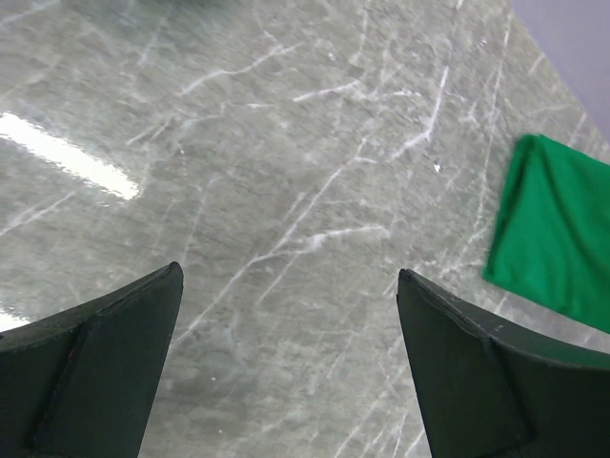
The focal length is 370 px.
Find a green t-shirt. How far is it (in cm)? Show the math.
Position in the image: (558, 239)
Edge pixels: (545, 307), (581, 152)
Span in pixels = √((581 - 545)² + (307 - 152)²) = 159 px
Actual span ≈ 23.2 cm
Depth = focal length × actual span / span in pixels = 370 × 23.2 / 159 = 54.0 cm
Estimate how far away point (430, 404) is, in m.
0.111
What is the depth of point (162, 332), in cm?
12.9
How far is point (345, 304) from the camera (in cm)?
36.6
